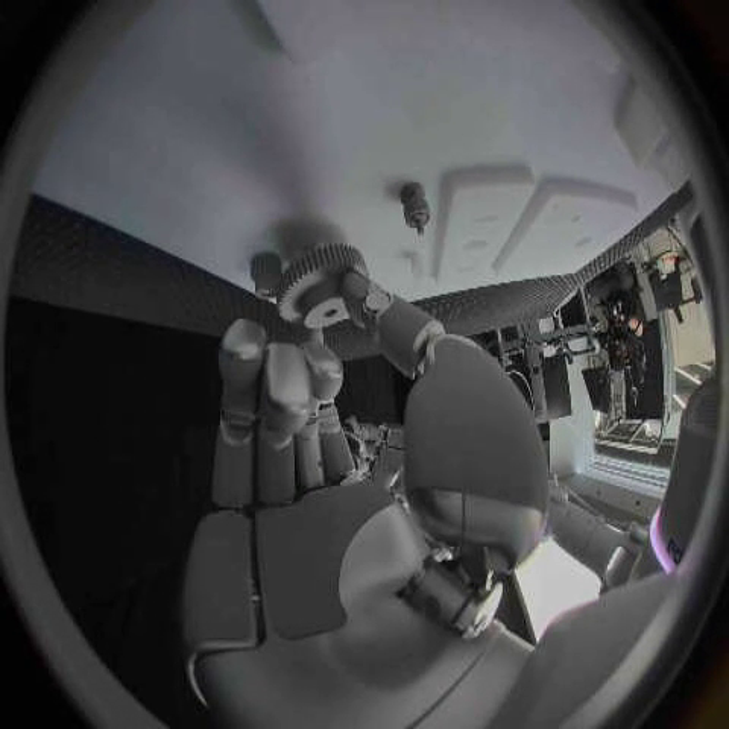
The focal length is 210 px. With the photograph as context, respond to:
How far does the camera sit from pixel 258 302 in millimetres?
193

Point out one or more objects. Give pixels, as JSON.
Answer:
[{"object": "grey toothed gear", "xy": [316, 293]}, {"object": "board", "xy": [230, 137]}]

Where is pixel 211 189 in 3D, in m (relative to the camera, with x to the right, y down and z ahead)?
(-0.067, -0.065, 0.067)

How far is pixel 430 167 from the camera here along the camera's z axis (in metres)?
0.078

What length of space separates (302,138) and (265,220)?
0.048 metres

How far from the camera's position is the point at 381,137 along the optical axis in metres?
0.064

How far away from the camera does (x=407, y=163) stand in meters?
0.076

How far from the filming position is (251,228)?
99mm

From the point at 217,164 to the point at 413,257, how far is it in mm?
141

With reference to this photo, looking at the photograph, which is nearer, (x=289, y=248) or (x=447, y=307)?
(x=289, y=248)

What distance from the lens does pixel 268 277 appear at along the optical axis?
124 mm

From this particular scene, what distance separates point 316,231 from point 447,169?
0.259 feet

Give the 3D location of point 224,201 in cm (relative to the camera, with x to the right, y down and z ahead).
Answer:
(-6.6, -6.4, 7.6)

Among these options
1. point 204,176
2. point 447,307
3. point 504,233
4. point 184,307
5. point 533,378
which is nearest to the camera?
point 204,176

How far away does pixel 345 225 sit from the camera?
114 mm

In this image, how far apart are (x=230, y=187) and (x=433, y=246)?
0.139m

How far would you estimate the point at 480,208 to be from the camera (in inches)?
3.75

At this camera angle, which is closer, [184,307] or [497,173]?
[497,173]
